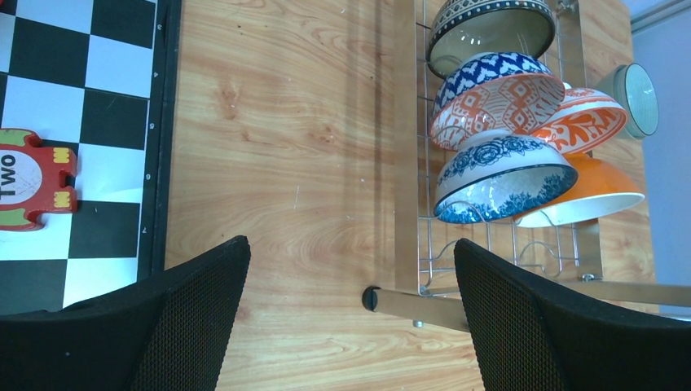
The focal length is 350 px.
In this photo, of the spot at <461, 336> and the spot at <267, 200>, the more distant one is the spot at <461, 336>.
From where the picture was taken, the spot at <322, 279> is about 12.2 in away.
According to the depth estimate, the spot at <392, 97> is 14.8 in from the camera.
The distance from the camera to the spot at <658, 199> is 27.0 in.
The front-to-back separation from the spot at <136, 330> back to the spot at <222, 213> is 7.9 in.
